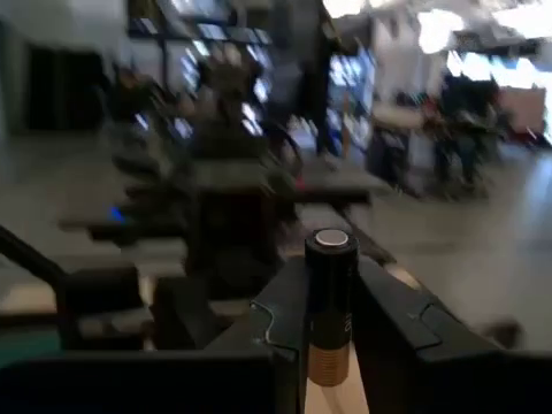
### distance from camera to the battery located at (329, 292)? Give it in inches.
3.9 in.

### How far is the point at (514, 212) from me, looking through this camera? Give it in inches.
165.8 in.

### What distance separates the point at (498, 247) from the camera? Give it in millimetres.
3204 mm.

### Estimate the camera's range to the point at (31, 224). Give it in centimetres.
269.6 cm.

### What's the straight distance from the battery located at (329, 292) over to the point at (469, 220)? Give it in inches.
169.4 in.

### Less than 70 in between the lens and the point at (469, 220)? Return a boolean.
False

